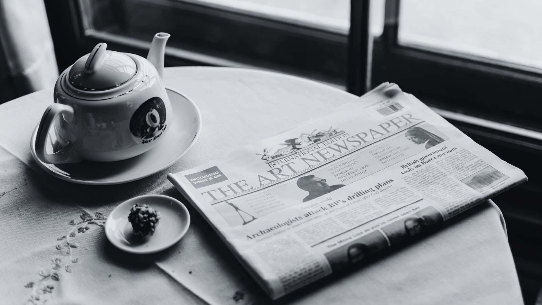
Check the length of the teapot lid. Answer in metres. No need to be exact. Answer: 0.06
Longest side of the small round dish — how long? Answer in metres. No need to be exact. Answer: 0.07
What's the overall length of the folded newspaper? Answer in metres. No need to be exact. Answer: 0.28
